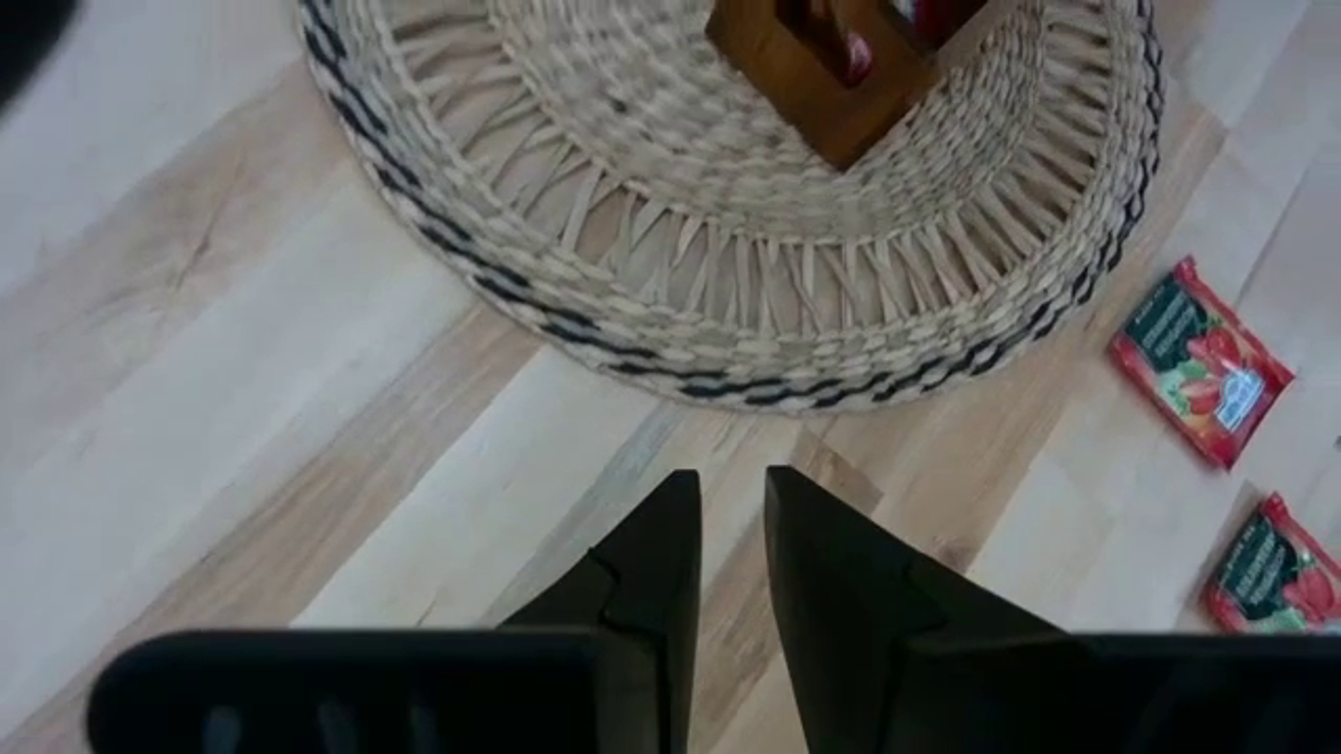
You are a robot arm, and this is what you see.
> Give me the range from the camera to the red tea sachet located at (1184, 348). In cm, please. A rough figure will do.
29 cm.
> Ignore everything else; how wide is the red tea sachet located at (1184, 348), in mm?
73 mm.
